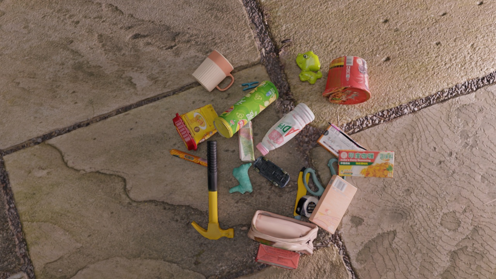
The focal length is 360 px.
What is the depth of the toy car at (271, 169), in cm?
109.2
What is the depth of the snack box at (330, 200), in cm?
105.7
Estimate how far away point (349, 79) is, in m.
1.01
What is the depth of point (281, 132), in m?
1.06
